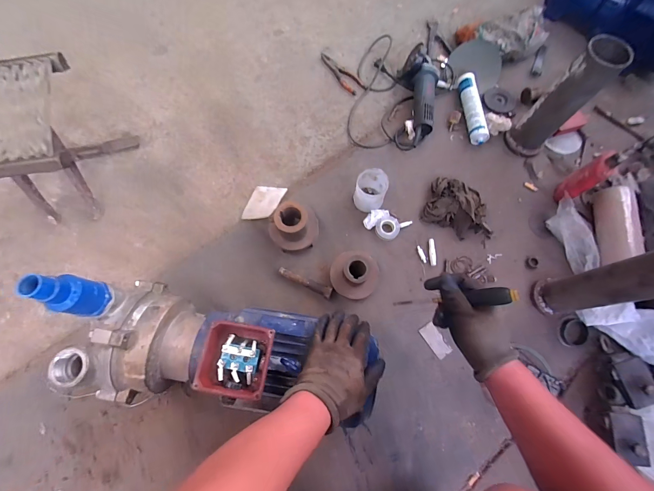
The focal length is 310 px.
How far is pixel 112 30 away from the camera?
3.485ft

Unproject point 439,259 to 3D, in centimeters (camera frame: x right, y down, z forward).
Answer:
(29.0, 3.7, 79.0)

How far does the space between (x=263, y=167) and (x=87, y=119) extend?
1.882 ft

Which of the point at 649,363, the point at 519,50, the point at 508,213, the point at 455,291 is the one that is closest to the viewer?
the point at 455,291

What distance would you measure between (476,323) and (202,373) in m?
0.409

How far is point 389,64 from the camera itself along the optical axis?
103.0 centimetres

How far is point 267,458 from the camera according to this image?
0.309 metres

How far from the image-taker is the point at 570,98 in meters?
0.754

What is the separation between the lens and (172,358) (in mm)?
557

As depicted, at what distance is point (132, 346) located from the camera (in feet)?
1.732

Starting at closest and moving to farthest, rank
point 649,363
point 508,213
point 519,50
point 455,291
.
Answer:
1. point 455,291
2. point 649,363
3. point 508,213
4. point 519,50

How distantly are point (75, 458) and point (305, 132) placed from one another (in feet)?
3.191

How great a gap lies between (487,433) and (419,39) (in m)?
1.225

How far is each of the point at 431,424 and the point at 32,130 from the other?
1.001 m

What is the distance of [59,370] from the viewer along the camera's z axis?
51.1 cm

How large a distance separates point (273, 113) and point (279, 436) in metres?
0.884

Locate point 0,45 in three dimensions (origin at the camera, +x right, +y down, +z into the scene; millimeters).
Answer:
(-1103, -676, 1029)

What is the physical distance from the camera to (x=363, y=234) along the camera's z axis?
2.662 feet

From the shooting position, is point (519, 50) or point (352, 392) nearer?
point (352, 392)

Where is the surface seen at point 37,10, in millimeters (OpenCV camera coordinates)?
(-1035, -842, 1091)

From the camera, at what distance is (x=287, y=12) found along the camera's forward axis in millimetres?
1108

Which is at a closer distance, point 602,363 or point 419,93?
point 602,363

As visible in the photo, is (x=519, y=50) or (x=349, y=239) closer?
(x=349, y=239)
